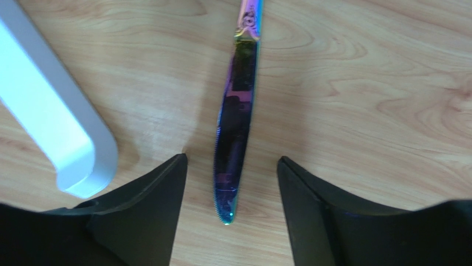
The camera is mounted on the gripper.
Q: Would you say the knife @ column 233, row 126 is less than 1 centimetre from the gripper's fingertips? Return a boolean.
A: False
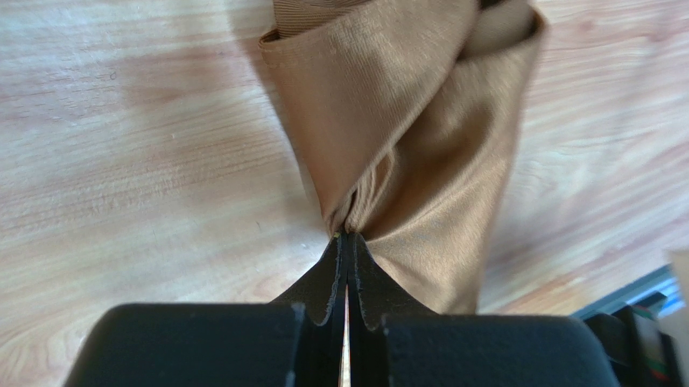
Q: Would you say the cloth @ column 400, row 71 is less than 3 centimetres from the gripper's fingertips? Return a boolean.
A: False
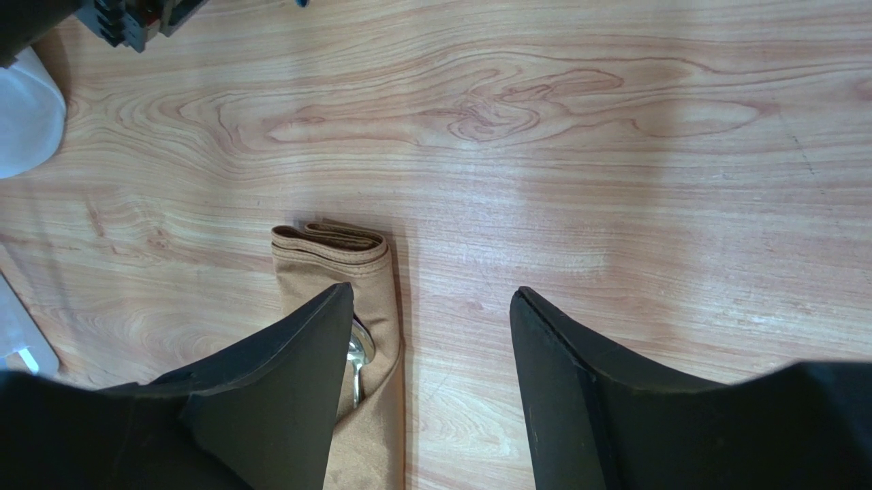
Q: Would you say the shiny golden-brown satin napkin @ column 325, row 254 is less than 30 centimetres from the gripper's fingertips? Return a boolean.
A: True
